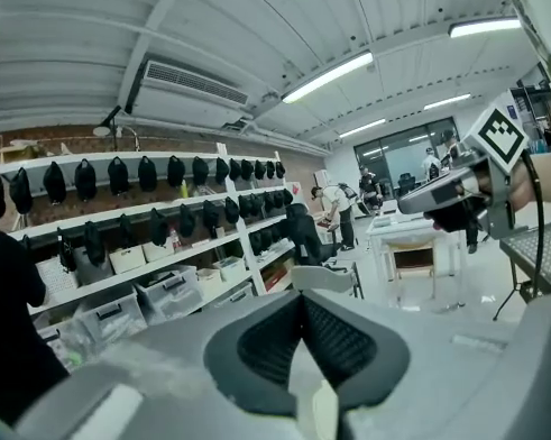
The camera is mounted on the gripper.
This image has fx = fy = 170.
What's the camera's distance to point x=365, y=134?
(A) 0.92 m (B) 4.10 m (C) 1.94 m
B
Which object lies further away from the lens, point x=369, y=69 or point x=389, y=95?
(A) point x=389, y=95 (B) point x=369, y=69
A
depth from camera for point x=323, y=247
(A) 1.13 m (B) 2.00 m
B
What's the camera-distance offset of point x=443, y=122 beyond point x=196, y=72?
(A) 2.89 m (B) 0.81 m (C) 1.53 m (D) 0.43 m
C
distance from point x=365, y=134 to point x=389, y=95?
(A) 1.76 m (B) 0.83 m
A
